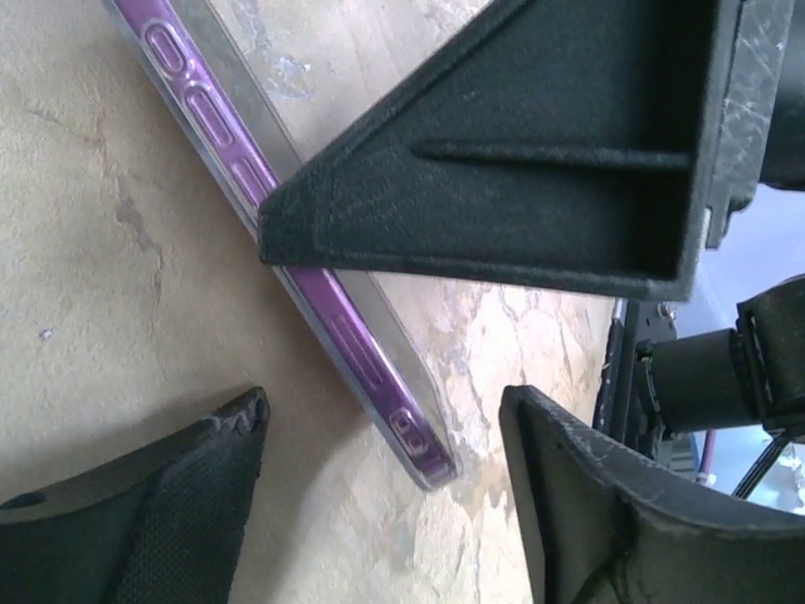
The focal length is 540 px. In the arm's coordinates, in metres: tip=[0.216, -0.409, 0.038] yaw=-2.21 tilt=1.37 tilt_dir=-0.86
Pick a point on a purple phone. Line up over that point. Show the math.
Purple phone: pixel (193, 62)
Going straight down, the gripper lands at: (319, 417)
Offset right in the picture ≈ -0.076 m
Offset up in the picture ≈ 0.050 m
Picture right, in the arm's axes = (cos(yaw), sin(yaw)) = (cos(-2.21), sin(-2.21)) = (-0.597, -0.803)
Picture up, in the arm's axes = (-sin(yaw), cos(yaw)) = (0.803, -0.597)
Move = offset right · picture right + offset up · picture up = -0.076 · (-0.597, -0.803) + 0.050 · (0.803, -0.597) = (0.086, 0.031) m
Target = tip + move = (0.216, -0.409) + (0.086, 0.031) = (0.302, -0.378) m
Length of the move = √(0.086² + 0.031²) = 0.091 m
Already lined up (within 0.02 m)? 0.091 ≥ 0.02, so no
